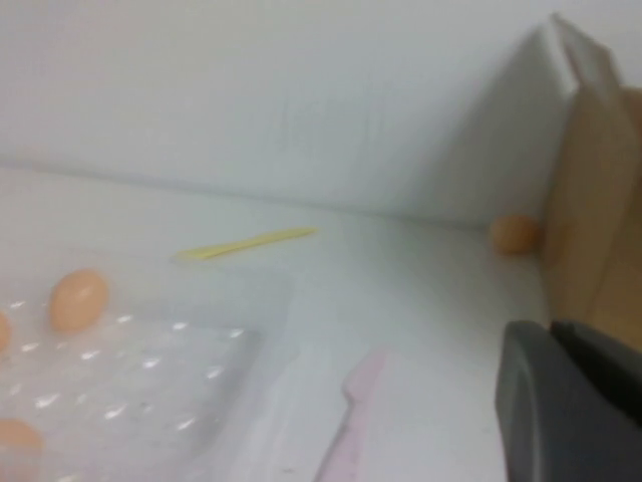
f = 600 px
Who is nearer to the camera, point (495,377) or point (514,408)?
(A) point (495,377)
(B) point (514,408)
B

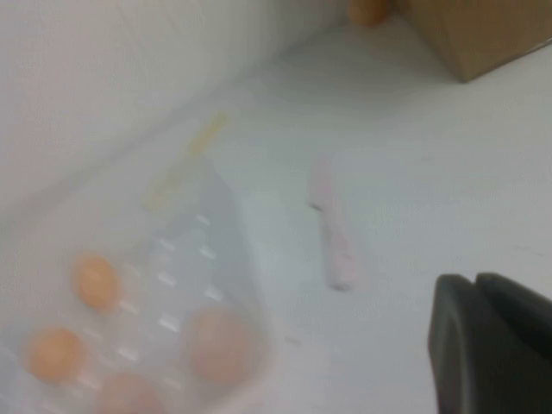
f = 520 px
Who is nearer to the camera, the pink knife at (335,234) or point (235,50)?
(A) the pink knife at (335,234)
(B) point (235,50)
A

